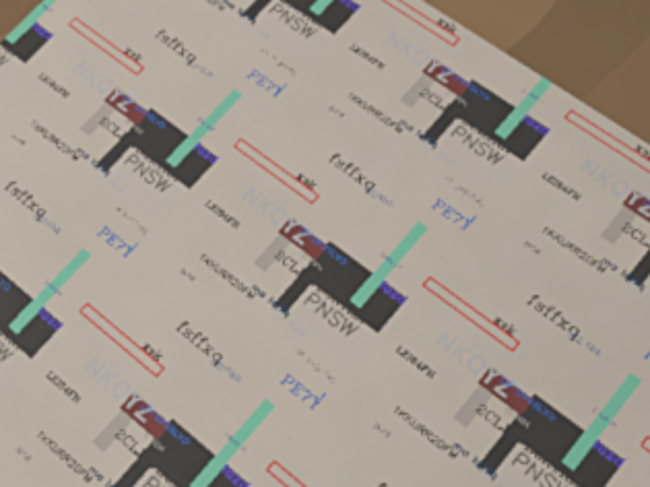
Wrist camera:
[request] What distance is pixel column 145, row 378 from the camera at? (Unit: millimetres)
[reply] About 225 millimetres.
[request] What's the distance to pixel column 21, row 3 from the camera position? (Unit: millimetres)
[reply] About 260 millimetres.
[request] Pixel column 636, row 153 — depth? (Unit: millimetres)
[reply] About 260 millimetres.
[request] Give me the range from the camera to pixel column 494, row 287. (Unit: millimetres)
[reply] About 243 millimetres.
